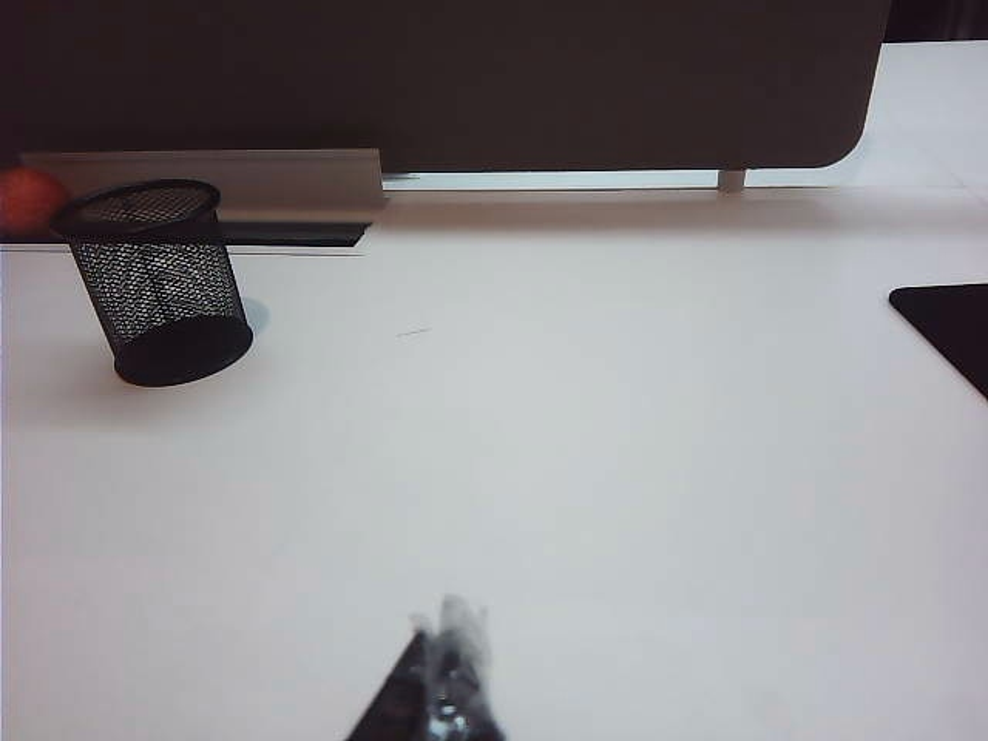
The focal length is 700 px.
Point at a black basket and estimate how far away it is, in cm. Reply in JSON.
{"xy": [145, 240], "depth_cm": 38.4}
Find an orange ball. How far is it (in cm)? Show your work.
Location: (33, 193)
Endpoints: (35, 170), (35, 233)
Size in pixels = 233 - 170 = 63 px
True size ≈ 5.9 cm
Depth = focal length × true size / size in pixels = 700 × 5.9 / 63 = 65.6 cm
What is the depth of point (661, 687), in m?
0.248
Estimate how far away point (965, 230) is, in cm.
55.3
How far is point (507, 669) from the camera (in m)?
0.257
